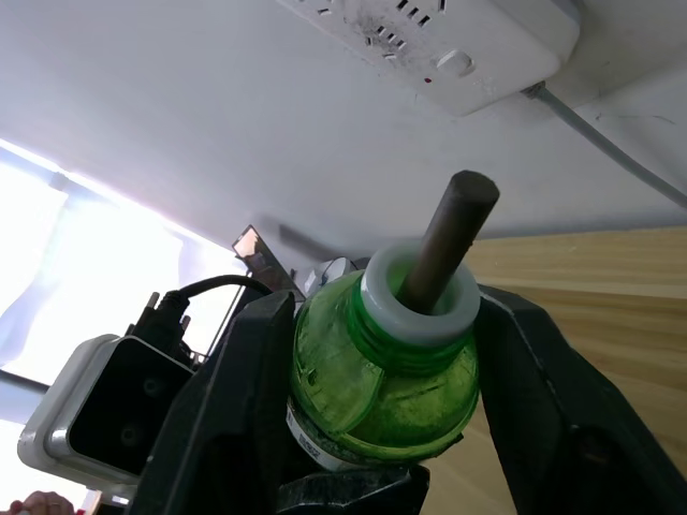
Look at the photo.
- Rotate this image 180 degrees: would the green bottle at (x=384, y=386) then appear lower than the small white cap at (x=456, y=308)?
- no
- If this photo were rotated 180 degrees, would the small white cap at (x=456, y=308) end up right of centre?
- no
